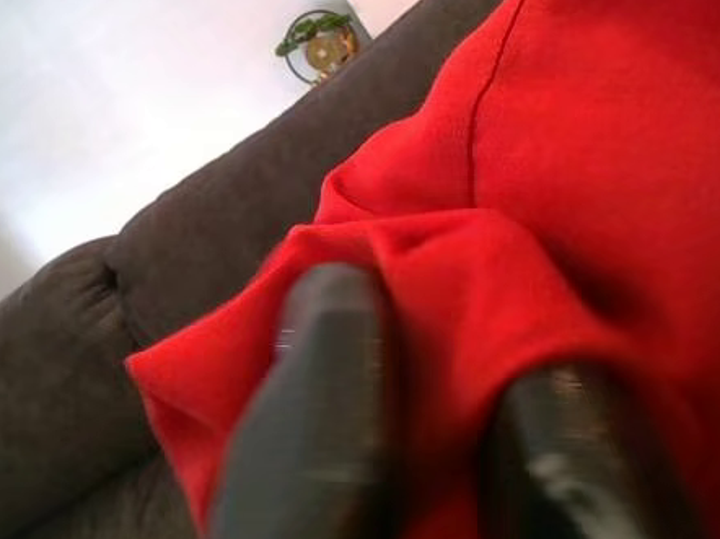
Question: How far away from the viewer does pixel (655, 129) sit?
Answer: It's roughly 83 millimeters from the lens.

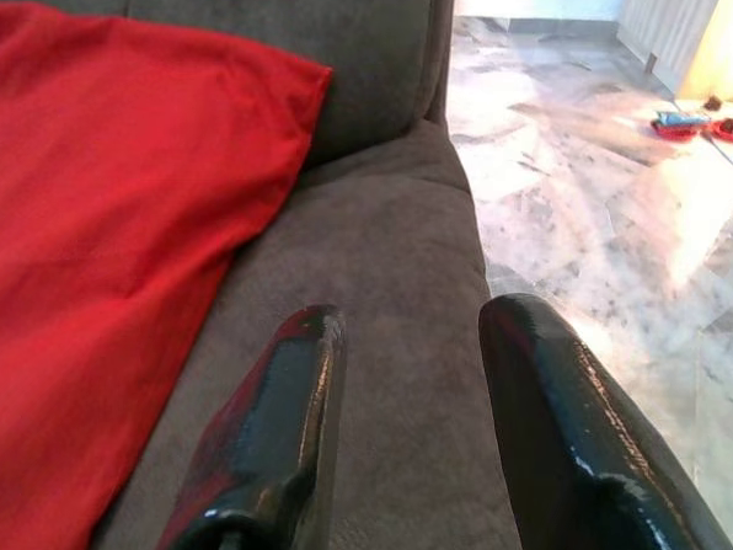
Question: How far away from the viewer does pixel (385, 298) sit?
Answer: It's roughly 318 millimeters from the lens.

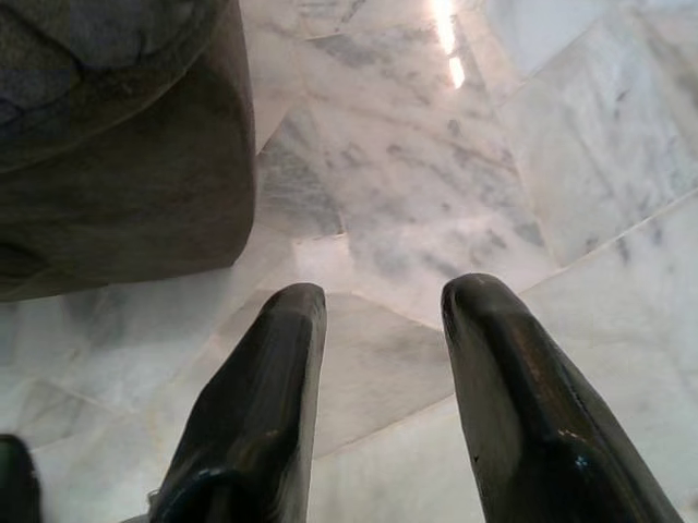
Question: How far away from the viewer does pixel (110, 65) sit?
Answer: It's roughly 136 millimeters from the lens.

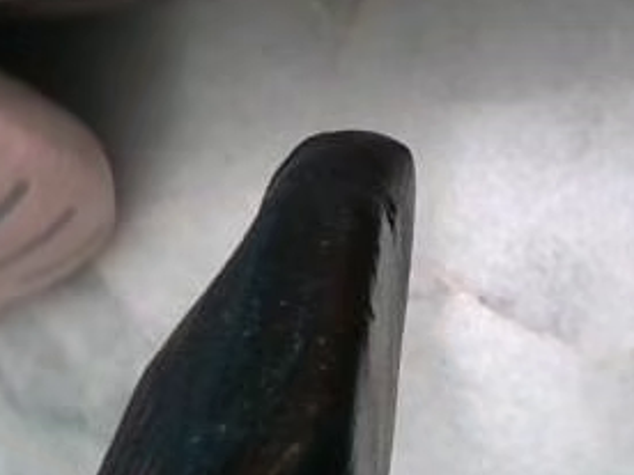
Question: How far away from the viewer does pixel (60, 384) sit?
Answer: It's roughly 832 millimeters from the lens.

